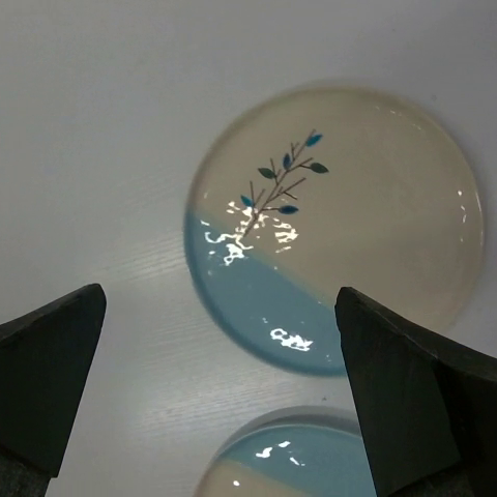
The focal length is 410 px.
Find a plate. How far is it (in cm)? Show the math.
Position in the image: (333, 188)
Edge pixels: (195, 282), (470, 169)
Apparent size = sqrt((470 - 195)**2 + (282 - 169)**2) = 297 px
Real size ~ 21.0 cm
Distance from the camera = focal length * real size / apparent size = 410 * 21.0 / 297 = 29.0 cm
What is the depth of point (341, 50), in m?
0.288
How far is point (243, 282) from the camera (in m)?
0.312
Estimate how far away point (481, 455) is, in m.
0.063
